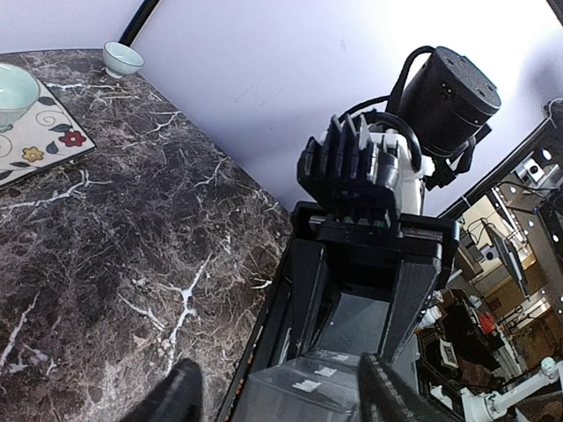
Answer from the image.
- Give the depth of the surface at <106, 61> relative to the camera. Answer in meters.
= 0.552
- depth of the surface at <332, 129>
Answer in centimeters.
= 9.8
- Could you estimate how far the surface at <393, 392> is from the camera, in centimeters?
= 6.8
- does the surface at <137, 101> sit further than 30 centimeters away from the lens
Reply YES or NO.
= YES.
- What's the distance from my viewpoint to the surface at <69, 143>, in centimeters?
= 38.0
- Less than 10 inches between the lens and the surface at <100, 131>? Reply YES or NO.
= NO.
